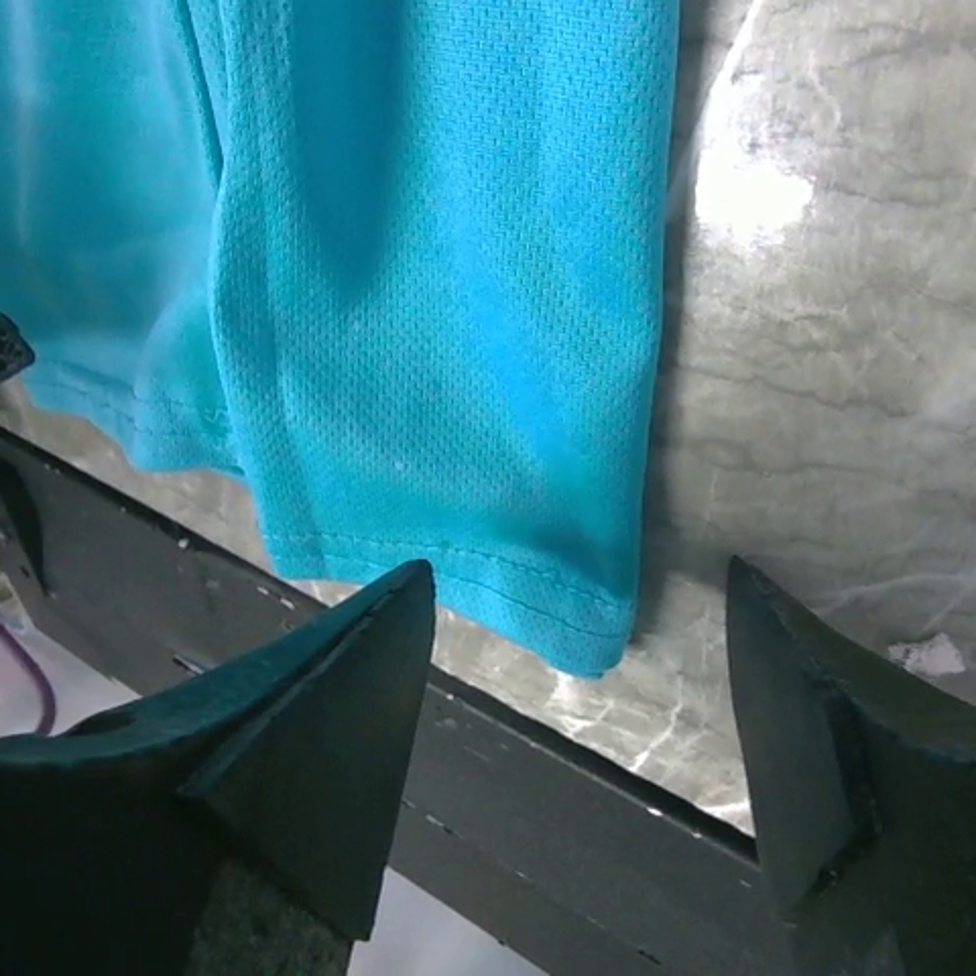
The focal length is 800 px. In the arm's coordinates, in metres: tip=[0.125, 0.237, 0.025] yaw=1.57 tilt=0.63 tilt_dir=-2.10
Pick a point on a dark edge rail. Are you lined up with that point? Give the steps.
Dark edge rail: at (552, 816)
Going straight down, the gripper lands at: (593, 567)
Gap right in the picture ≈ -0.021 m
Gap up in the picture ≈ -0.103 m
Picture right, in the arm's axes = (cos(yaw), sin(yaw)) = (cos(1.57), sin(1.57)) = (0.001, 1.000)
Picture up, in the arm's axes = (-sin(yaw), cos(yaw)) = (-1.000, 0.001)
Move = gap right × picture right + gap up × picture up = -0.021 × (0.001, 1.000) + (-0.103) × (-1.000, 0.001) = (0.103, -0.021) m
Target = tip + move = (0.125, 0.237) + (0.103, -0.021) = (0.228, 0.216) m
Length of the move = √(0.103² + (-0.021)²) = 0.105 m
Lined up (within 0.02 m)? 0.105 ≥ 0.02, so no
